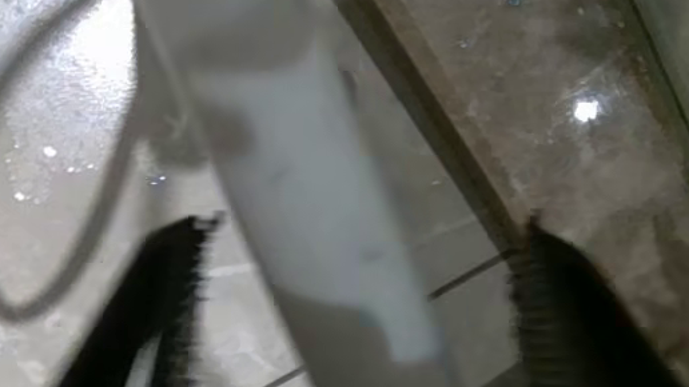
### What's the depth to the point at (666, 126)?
7.5in

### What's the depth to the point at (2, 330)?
9.6in

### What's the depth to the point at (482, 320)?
9.9in

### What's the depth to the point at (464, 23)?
7.4in

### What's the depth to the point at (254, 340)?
9.9in

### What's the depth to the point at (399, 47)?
8.6in

